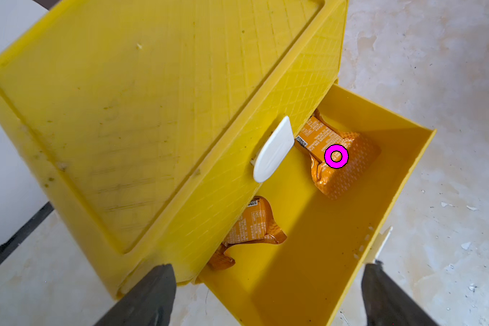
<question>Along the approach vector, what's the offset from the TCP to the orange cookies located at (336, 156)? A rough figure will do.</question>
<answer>The orange cookies located at (336, 156) is 140 mm ahead.</answer>
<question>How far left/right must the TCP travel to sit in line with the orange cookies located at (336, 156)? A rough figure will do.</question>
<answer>From here, 72 mm right.</answer>
